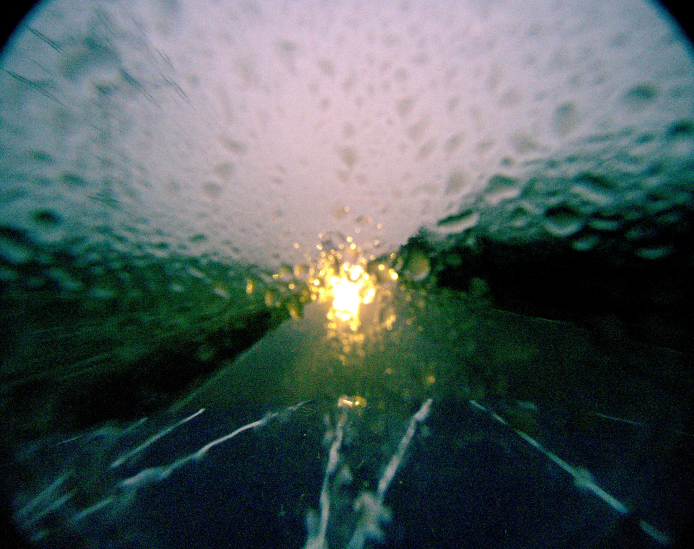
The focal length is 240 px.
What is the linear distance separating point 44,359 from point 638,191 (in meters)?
24.2

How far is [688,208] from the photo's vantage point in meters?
7.21

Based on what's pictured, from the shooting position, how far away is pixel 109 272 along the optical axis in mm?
25872

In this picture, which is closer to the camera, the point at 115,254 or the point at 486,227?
the point at 486,227

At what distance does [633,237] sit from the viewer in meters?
8.74

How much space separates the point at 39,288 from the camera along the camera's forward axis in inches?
2602

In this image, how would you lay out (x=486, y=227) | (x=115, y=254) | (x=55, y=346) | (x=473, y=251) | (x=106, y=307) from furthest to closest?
(x=106, y=307) → (x=115, y=254) → (x=473, y=251) → (x=486, y=227) → (x=55, y=346)

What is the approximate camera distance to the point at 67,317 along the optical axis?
64.9 ft

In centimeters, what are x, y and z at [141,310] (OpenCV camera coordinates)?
(-1912, 307, 2250)

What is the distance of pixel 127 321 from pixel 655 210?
27.8 m

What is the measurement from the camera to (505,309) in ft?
32.4

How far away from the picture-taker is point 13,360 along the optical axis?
964cm

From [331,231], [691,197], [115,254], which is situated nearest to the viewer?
[691,197]

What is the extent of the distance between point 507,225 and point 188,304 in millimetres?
30678

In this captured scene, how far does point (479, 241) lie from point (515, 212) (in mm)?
3594

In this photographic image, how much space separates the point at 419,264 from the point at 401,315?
26928 millimetres

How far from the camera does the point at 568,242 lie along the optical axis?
12.0 metres

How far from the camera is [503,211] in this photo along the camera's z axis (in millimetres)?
16967

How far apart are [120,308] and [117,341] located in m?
16.1

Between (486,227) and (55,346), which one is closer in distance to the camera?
(55,346)

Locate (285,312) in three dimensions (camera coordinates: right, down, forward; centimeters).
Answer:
(-288, 161, 1109)

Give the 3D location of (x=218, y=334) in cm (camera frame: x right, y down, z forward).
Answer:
(-400, 177, 752)

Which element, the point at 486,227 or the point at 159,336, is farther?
the point at 486,227
